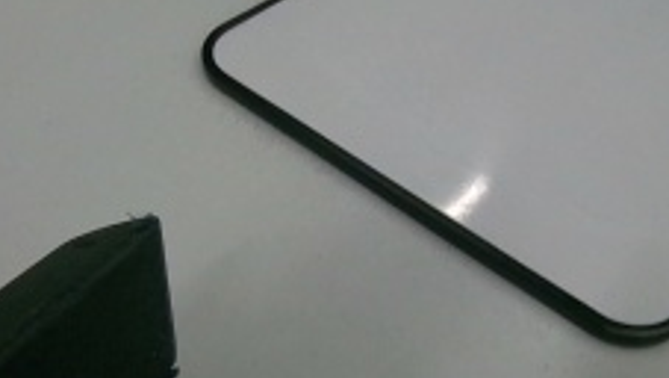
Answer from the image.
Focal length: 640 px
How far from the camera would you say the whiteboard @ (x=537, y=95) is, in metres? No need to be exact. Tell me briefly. Estimated at 0.19 meters.
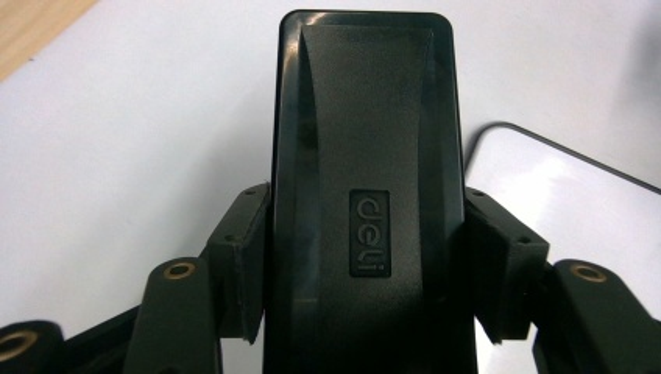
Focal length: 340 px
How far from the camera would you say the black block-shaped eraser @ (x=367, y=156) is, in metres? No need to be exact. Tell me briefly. Estimated at 0.08 meters.
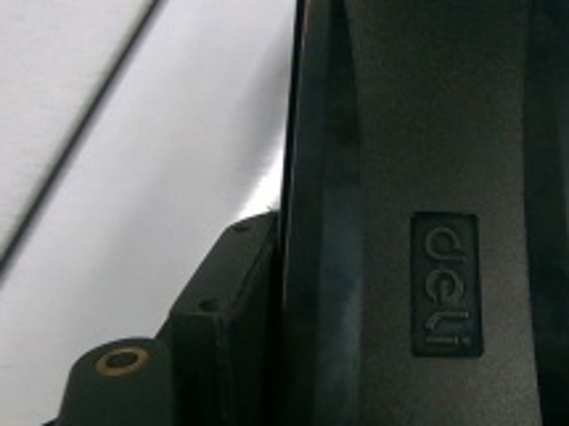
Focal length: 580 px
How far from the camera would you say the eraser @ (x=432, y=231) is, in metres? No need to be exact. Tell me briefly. Estimated at 0.08 meters.
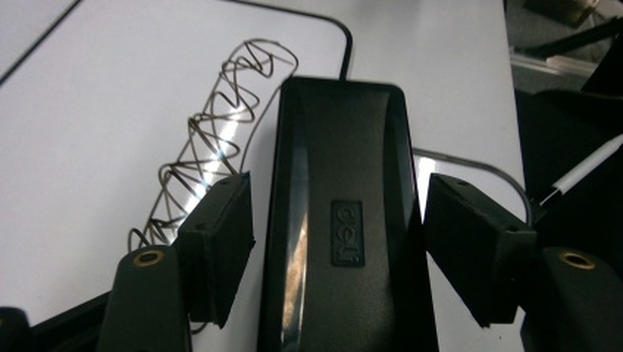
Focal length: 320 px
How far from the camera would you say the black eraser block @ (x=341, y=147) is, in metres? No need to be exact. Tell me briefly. Estimated at 0.11 meters.
